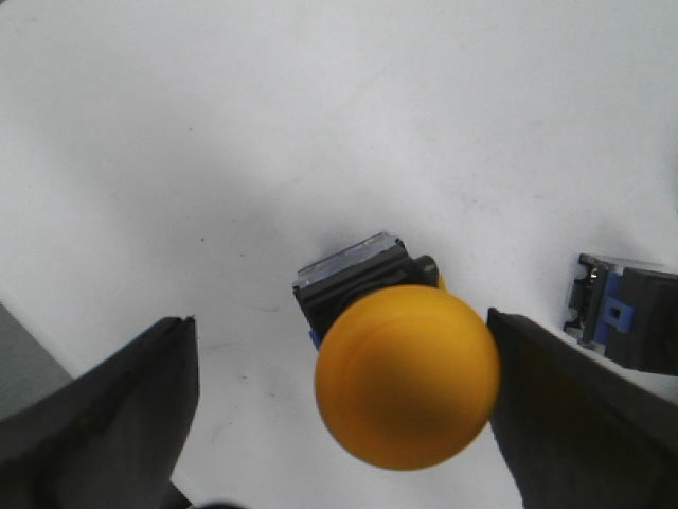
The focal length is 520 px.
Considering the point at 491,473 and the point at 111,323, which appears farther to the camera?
the point at 491,473

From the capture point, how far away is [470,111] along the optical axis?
176mm

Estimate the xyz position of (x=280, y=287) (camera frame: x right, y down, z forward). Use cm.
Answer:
(-2.0, 1.9, 17.7)

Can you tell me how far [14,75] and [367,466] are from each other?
0.174 meters

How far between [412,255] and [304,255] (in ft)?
0.123

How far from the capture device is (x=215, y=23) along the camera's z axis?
0.538 feet

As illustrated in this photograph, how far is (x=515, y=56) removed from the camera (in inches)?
6.88

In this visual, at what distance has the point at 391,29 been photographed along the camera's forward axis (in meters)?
0.169

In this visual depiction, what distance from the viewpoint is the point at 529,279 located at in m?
0.186

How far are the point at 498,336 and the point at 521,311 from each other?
8.0cm

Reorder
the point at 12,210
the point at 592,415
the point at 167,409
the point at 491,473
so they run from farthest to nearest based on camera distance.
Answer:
the point at 491,473 > the point at 12,210 > the point at 167,409 > the point at 592,415

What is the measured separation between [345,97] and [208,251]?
0.224 ft

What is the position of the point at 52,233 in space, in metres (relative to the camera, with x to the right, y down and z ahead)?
(-0.092, 0.001, 0.167)

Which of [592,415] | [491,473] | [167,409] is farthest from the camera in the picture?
[491,473]

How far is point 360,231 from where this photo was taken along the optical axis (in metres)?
0.177

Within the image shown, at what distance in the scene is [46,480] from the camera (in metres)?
0.061

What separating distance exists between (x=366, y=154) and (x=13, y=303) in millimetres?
125

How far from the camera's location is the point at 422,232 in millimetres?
179

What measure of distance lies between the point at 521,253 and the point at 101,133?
14.6 centimetres

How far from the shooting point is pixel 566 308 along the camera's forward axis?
0.189 meters

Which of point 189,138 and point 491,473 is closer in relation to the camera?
point 189,138

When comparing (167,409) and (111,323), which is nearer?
(167,409)

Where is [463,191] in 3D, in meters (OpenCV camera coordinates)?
(0.043, -0.014, 0.179)
